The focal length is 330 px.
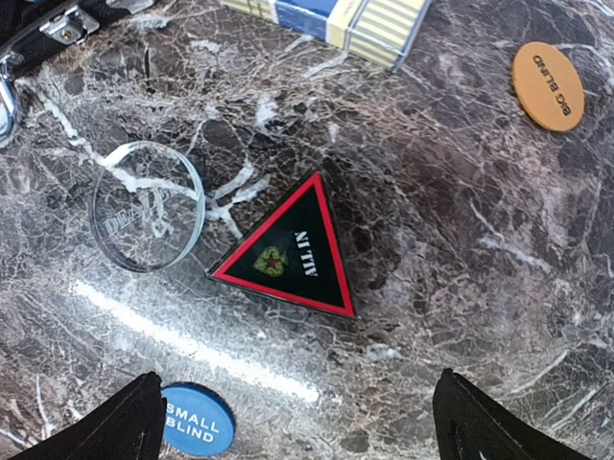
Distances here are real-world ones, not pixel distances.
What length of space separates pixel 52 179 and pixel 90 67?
0.216 feet

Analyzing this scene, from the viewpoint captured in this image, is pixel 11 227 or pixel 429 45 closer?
pixel 429 45

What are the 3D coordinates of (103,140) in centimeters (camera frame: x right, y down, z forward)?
(-9.9, -4.6, 14.3)

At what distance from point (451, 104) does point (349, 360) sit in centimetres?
12.7

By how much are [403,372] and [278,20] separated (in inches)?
6.87

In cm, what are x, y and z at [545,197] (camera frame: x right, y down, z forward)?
(12.2, -1.6, 13.1)

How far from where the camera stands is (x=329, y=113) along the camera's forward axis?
0.445 feet

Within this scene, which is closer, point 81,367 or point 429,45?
point 429,45

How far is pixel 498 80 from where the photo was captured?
12.8cm

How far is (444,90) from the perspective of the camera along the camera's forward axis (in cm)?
13.1

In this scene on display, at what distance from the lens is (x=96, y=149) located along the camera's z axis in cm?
14.4

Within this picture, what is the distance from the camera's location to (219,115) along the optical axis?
0.455 ft

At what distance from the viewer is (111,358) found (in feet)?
0.500

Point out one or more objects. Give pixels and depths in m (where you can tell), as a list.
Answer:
- blue small-blind button (197, 422): 0.148 m
- orange big-blind button (547, 86): 0.123 m
- clear disc (147, 205)

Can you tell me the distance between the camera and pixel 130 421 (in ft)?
0.235

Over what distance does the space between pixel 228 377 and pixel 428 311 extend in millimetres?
100

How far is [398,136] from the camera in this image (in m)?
0.134
